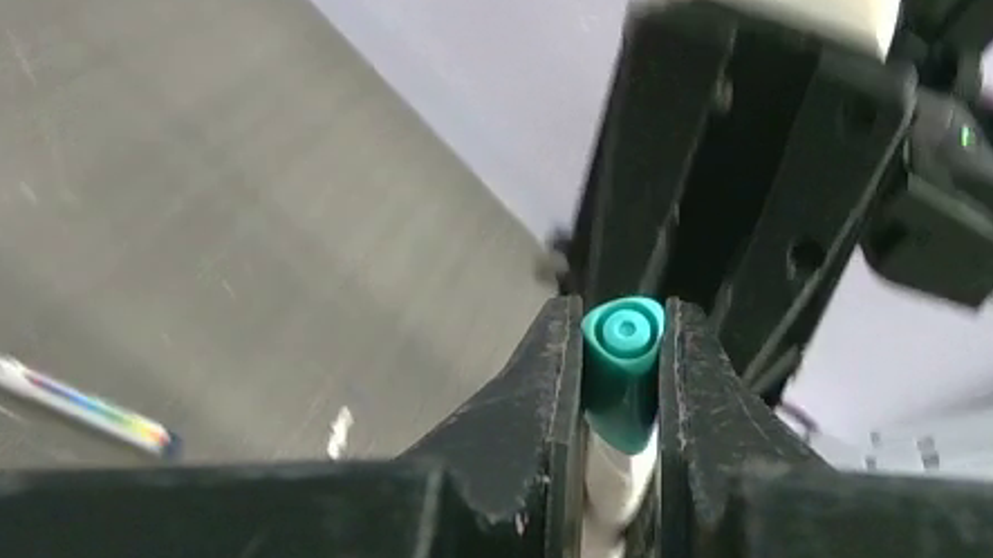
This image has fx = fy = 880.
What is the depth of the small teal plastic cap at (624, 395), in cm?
13.3
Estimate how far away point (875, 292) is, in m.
0.77
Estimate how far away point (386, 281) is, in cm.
53.3
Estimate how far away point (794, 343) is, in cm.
22.8
